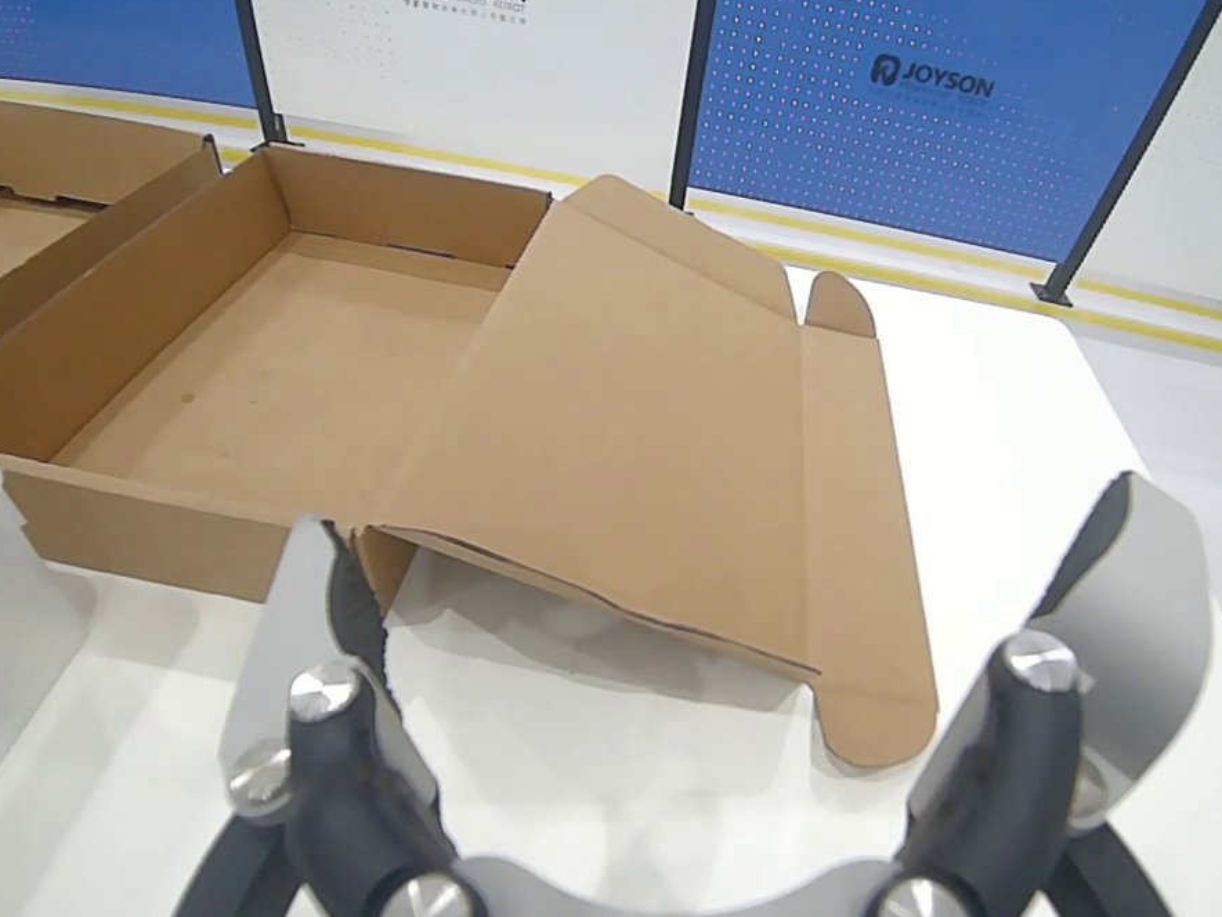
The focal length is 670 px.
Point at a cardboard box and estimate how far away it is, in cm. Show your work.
Pixel: (618, 422)
Opposite edges: (56, 297), (905, 515)
Span in the image = √((905 − 56)² + (515 − 297)²) = 877 px
Physical span ≈ 48.1 cm
Depth = focal length × physical span ÷ span in the image = 670 × 48.1 ÷ 877 = 36.7 cm
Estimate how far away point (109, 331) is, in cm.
35.5
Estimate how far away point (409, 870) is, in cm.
6.3
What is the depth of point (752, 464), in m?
0.375
